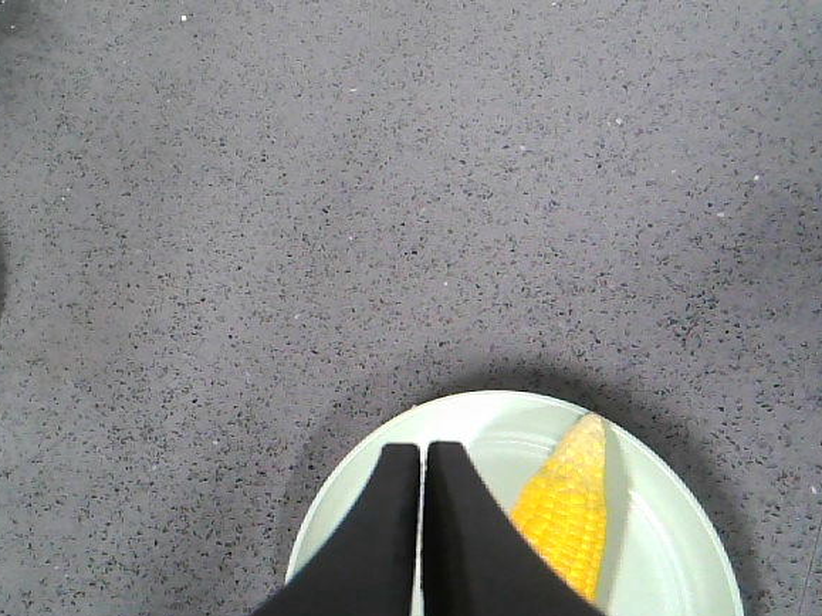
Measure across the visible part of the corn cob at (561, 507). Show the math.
Actual span ≈ 3.8 cm
Edge pixels: (514, 507), (605, 507)
Apparent span = 605 − 514 = 91 px
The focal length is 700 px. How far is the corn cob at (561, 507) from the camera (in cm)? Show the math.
Distance = focal length × actual span / apparent span = 700 × 3.8 / 91 = 29.2 cm
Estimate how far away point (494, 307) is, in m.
0.37
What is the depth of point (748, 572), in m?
0.31
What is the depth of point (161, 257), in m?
0.42
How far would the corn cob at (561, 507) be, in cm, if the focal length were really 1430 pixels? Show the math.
Distance = focal length × actual span / apparent span = 1430 × 3.8 / 91 = 59.7 cm
